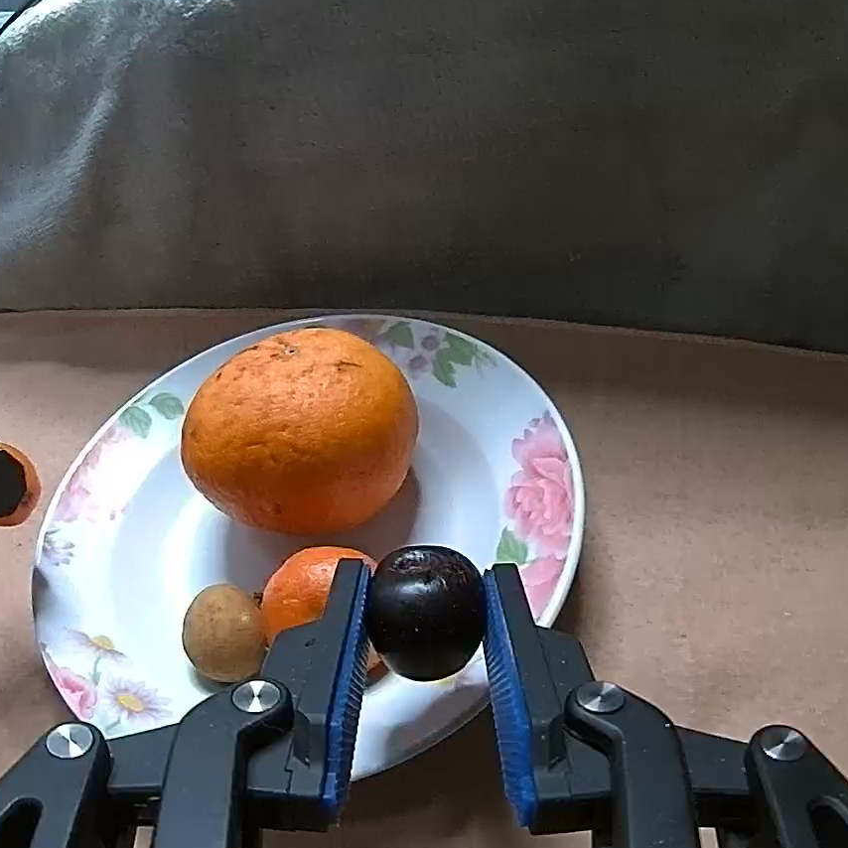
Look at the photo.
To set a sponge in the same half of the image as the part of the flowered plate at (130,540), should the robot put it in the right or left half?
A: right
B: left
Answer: B: left
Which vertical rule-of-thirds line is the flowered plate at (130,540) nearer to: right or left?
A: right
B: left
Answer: B: left
